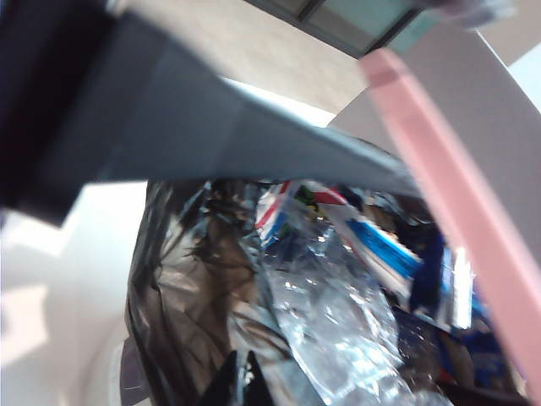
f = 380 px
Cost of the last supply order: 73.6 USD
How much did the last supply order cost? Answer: The last supply order cost 73.6 USD.
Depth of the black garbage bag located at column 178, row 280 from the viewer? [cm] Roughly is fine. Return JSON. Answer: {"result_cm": 15}
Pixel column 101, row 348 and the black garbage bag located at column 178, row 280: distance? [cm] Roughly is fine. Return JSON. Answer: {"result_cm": 24}
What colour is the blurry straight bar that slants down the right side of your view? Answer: The bar on the right is pink.
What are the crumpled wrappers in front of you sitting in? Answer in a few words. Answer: A dark plastic bin liner
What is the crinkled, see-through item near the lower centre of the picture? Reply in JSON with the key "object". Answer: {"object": "clear plastic wrapping"}
